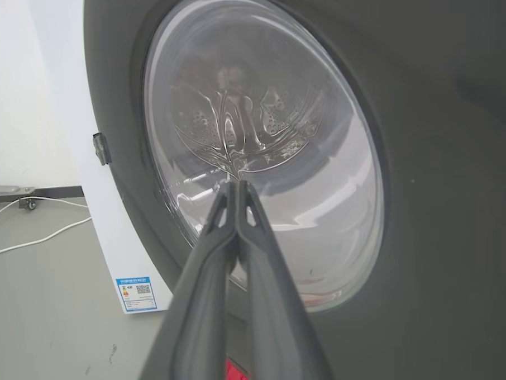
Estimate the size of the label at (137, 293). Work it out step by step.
True span ≈ 6.9 cm
Endpoints: (122, 297), (152, 290)
Span in pixels = √((152 - 122)² + (297 - 290)²) = 31 px
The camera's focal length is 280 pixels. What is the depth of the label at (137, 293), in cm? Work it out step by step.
Distance from the camera = focal length × true span / span in pixels = 280 × 6.9 / 31 = 62.3 cm
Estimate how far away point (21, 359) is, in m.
0.562
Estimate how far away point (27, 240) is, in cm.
89.9
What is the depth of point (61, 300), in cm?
69.3
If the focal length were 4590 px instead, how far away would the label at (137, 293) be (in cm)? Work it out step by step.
Distance from the camera = focal length × true span / span in pixels = 4590 × 6.9 / 31 = 1021.6 cm
